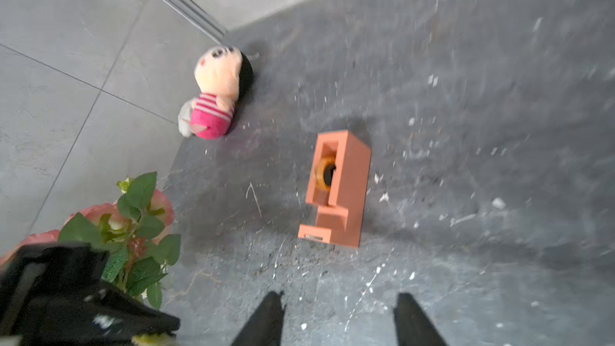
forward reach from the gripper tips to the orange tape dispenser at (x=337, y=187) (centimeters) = 16.5
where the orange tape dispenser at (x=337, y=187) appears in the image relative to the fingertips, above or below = above
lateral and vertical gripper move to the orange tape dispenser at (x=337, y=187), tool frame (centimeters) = left: 0.7 and down: 6.1
